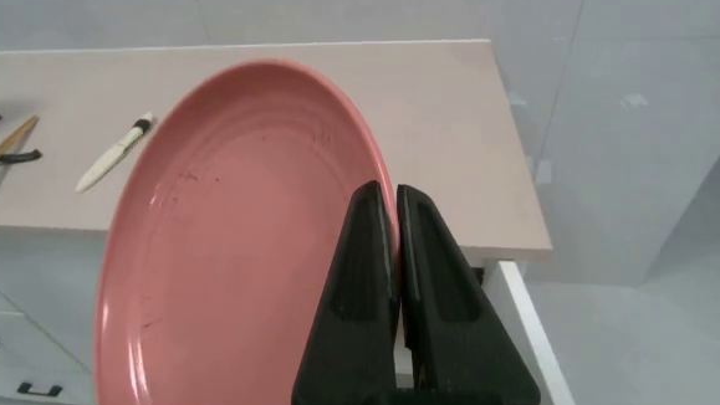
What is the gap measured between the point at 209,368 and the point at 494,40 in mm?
822

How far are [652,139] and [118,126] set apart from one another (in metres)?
1.073

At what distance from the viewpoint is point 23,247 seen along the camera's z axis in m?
0.544

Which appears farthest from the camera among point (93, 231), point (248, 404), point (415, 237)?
point (93, 231)

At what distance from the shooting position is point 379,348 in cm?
7.1

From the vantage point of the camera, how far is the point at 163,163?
17.8 centimetres

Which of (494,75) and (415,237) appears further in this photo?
(494,75)

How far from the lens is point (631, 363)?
1099mm

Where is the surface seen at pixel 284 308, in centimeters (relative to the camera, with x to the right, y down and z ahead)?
(-2.7, 3.9, 14.6)

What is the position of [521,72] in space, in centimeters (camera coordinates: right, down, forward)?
(33.2, -26.6, 83.6)

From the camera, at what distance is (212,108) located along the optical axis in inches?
6.66

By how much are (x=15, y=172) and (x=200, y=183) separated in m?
0.638

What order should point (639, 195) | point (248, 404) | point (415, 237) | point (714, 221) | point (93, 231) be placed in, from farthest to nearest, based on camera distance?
point (714, 221), point (639, 195), point (93, 231), point (248, 404), point (415, 237)

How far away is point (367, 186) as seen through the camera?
0.355ft

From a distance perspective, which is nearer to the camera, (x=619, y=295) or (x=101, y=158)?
(x=101, y=158)

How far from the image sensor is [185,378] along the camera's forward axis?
6.36 inches

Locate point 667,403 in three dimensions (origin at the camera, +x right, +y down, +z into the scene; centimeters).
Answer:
(78.0, 51.1, 101.7)

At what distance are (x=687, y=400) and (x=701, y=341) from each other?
0.663 ft

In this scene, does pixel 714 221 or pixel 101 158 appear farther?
pixel 714 221

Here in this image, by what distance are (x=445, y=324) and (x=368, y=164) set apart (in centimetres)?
5.6

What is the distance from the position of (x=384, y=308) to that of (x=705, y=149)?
1106 mm

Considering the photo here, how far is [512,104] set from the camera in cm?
88.3

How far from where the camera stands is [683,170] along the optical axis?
0.920 metres
